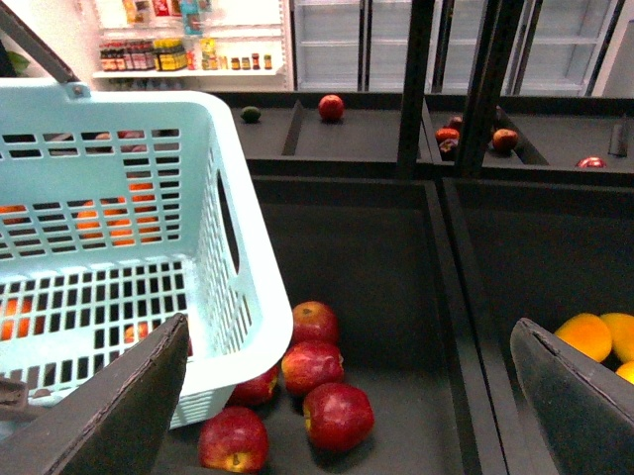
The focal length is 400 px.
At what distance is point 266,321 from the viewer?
0.226 meters

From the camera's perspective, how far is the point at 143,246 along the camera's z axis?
452 mm

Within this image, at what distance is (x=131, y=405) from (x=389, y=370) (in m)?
0.533

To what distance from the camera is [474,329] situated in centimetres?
57.0

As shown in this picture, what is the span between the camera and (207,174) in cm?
39.7

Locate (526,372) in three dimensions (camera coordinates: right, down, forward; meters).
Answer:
(0.051, 0.032, 0.095)

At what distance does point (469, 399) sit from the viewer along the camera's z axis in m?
0.475

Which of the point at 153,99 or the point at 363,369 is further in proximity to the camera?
the point at 363,369

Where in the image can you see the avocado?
(251, 114)

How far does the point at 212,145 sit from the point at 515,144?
42.85 inches

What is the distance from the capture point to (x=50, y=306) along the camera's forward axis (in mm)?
424

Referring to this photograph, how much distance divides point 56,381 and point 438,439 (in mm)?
424

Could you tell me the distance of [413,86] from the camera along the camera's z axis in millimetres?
849

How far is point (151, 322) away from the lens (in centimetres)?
43.1

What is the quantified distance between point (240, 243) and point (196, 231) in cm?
19.5

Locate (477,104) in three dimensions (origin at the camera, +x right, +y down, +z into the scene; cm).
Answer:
(34.3, -29.5, 83.9)

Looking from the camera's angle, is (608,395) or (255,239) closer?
(608,395)

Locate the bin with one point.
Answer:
[396, 257]

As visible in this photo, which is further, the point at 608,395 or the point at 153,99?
the point at 153,99
